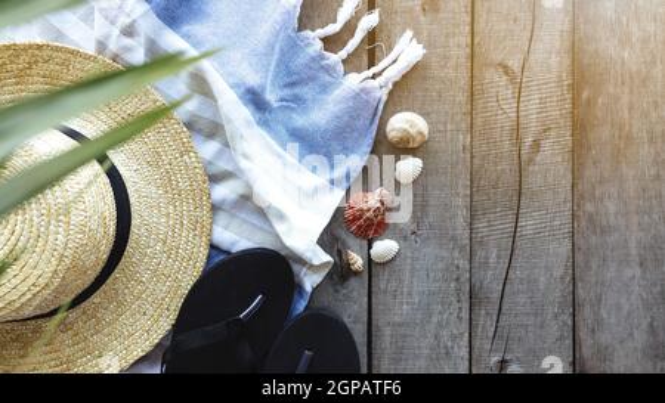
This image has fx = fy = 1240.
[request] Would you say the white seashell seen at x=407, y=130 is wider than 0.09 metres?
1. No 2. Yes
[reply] 1
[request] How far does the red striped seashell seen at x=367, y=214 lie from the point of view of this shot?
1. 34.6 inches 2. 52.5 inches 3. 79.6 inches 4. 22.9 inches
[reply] 2
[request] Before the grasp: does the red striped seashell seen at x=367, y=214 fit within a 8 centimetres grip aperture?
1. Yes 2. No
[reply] 1
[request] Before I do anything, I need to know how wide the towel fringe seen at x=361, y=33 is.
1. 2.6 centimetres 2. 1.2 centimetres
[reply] 2
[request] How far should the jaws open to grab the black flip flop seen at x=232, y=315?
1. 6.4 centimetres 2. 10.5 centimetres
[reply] 2
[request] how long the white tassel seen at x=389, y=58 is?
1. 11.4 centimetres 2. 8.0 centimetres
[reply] 2
